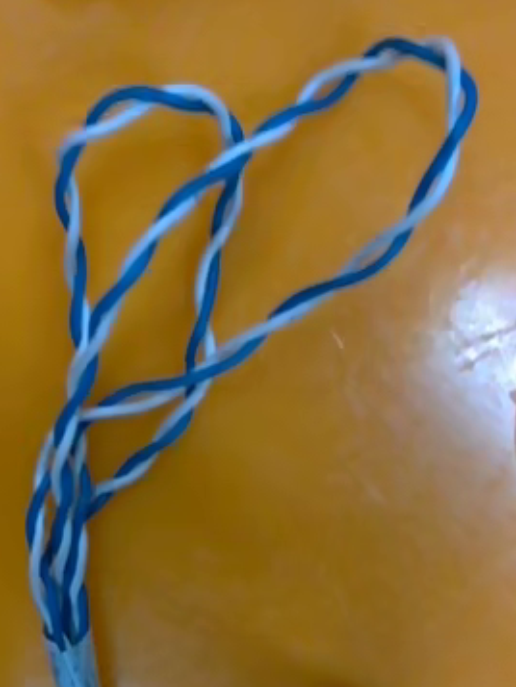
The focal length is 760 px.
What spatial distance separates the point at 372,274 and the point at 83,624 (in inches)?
2.11

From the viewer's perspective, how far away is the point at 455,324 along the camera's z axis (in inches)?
3.54

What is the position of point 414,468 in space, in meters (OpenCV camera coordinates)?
(0.019, 0.015, 0.094)

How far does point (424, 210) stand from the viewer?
0.08 m

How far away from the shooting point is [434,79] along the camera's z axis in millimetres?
83

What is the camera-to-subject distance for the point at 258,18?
0.256 ft

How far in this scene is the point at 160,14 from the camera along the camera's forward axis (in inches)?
3.00

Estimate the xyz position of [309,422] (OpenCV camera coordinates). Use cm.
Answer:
(0.6, 0.9, 9.0)

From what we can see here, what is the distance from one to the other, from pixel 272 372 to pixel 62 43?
0.04 metres

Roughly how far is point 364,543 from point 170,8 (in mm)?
65

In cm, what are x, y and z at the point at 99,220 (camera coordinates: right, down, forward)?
(-1.7, -1.3, 8.0)

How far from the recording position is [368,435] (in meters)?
0.09

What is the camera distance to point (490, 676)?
4.09 inches

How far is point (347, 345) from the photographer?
0.290 ft

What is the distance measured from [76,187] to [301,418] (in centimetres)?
3.6

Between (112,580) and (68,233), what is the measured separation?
0.141 feet

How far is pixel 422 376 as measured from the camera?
3.58 inches

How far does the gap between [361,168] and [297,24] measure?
0.02m
